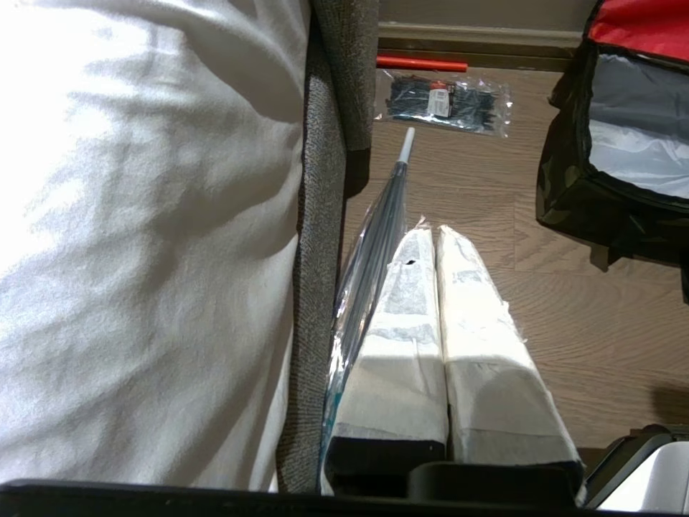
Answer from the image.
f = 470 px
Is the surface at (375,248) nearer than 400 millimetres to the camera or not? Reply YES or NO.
NO
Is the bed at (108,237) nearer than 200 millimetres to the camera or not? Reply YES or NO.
YES
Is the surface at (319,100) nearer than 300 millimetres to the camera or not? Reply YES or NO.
NO
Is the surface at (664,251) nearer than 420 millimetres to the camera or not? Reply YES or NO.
NO
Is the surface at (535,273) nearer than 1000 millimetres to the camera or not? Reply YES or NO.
YES
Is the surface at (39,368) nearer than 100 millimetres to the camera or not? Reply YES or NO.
NO
